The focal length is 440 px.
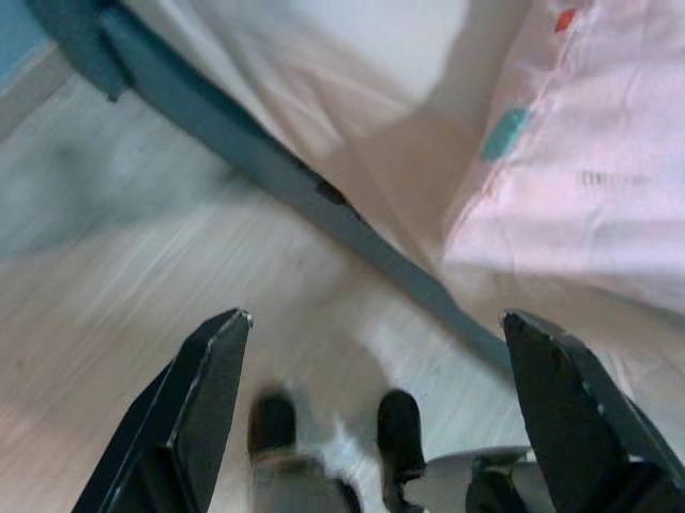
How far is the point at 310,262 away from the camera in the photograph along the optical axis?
68.8 cm

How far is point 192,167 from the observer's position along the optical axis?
26.98 inches

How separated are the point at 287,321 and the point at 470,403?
316 mm

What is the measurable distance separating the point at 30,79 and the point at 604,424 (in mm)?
798

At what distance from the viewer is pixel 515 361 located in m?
0.105

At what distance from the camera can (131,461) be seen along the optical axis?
66mm

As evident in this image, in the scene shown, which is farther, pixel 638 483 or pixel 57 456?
pixel 57 456

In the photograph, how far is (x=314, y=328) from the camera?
0.672 metres

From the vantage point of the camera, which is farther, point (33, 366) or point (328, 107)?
point (33, 366)

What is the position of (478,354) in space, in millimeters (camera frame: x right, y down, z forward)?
(217, 162, 718)

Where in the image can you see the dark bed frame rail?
[322, 199]

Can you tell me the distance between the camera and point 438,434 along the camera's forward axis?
673 mm

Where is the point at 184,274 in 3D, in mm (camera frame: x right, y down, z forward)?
(-244, 28, 661)

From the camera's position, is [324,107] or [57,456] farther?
[57,456]

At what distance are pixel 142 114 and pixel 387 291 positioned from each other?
1.570 feet

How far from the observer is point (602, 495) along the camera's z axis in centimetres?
7.2

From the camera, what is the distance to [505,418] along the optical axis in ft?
2.305

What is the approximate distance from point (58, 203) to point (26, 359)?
0.225 meters

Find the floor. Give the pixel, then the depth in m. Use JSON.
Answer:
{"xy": [128, 289], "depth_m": 0.643}
